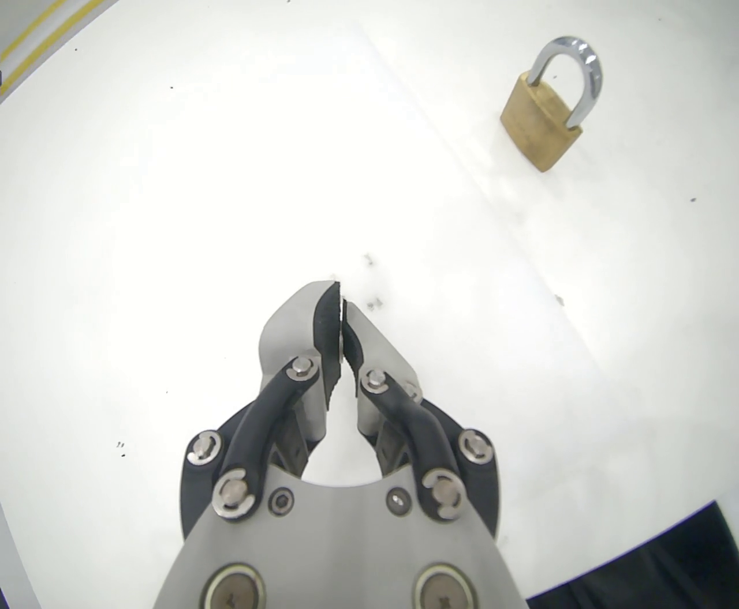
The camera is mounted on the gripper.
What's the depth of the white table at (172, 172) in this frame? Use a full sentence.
The white table at (172, 172) has a depth from the camera of 0.21 m.
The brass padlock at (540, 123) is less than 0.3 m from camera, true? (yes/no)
yes
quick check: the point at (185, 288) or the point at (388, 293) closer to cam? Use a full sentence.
In the depth comparison of the point at (185, 288) and the point at (388, 293), the closer one is the point at (388, 293).
